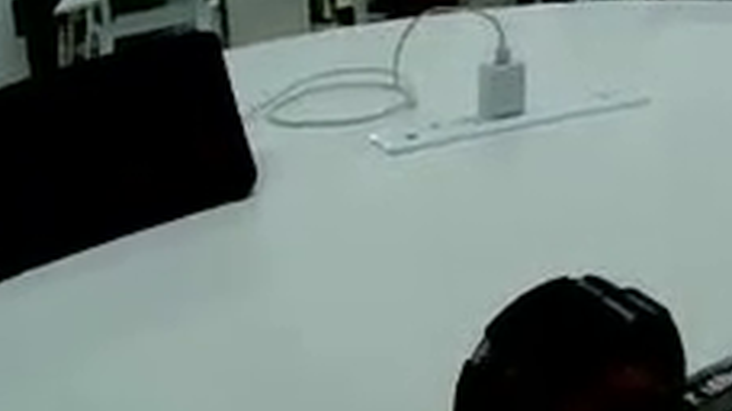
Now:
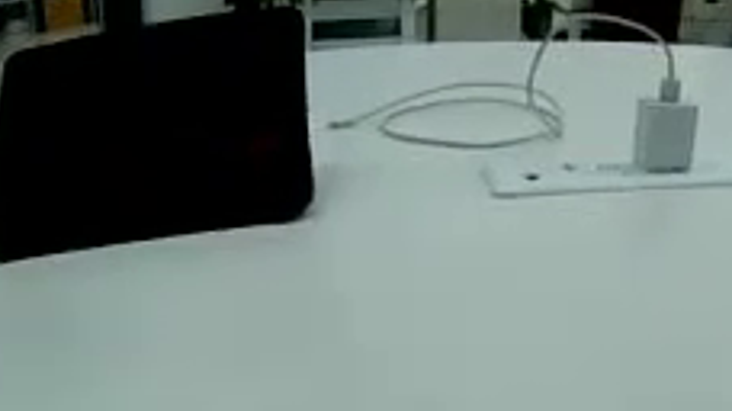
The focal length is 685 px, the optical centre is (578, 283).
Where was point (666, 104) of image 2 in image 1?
[500, 66]
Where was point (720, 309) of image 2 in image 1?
[578, 202]
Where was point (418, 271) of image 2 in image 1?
[361, 214]
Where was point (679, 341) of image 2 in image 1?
[557, 224]
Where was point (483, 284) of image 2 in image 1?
[412, 213]
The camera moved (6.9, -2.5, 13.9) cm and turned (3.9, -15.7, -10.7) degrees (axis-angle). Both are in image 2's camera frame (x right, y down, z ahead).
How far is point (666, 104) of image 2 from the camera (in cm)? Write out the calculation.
In image 1: (500, 66)
Lens distortion: too large to triangulate
Depth ≈ 47.1 cm
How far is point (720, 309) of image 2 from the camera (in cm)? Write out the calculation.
In image 1: (578, 202)
Lens distortion: small
With the camera's turn undone = (578, 202) rotated by (-3.9, 15.7, 10.7) degrees = (780, 266)
Disparity in x = 780 − 720 = 60 px
Pixels from centre = 780 − 578 = 202 px
Depth = (focal length × move right − pixels from centre × move ahead) / disparity = (685 × 6.9 − 202 × 13.9) / 60 = (4726.5 − 2807.8) / 60 = 1918.7 / 60 = 32.0 cm
